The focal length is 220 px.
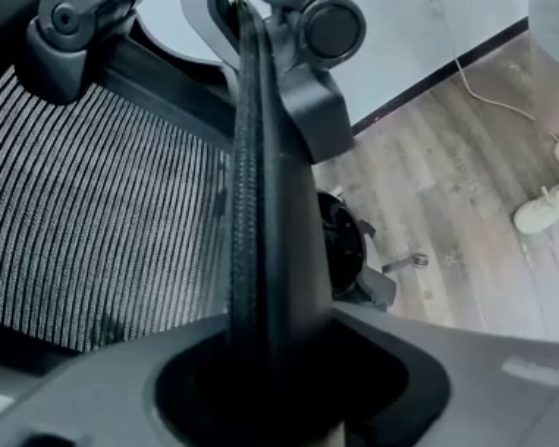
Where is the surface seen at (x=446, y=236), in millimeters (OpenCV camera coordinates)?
(679, 66, 776)

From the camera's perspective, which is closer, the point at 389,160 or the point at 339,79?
the point at 339,79

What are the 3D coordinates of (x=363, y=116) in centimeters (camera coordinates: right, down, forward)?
(44.4, -56.3, 104.4)

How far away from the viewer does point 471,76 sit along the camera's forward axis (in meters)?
0.70

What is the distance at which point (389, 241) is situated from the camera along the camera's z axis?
96.3 cm

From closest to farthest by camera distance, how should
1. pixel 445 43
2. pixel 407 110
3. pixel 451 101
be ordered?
pixel 445 43 < pixel 451 101 < pixel 407 110

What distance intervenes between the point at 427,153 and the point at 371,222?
42.5 cm

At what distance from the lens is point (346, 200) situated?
3.851 ft

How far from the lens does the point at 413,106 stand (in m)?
0.94

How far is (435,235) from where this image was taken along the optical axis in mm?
813

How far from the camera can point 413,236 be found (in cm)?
88.3

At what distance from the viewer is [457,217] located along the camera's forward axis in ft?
2.47

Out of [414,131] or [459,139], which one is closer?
[459,139]

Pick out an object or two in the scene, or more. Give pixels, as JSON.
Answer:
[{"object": "mesh panel", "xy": [77, 222]}]

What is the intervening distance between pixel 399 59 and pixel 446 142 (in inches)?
16.80

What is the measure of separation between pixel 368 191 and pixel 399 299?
1.788ft

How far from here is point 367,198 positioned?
1.08 meters

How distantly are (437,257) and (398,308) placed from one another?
27.9cm
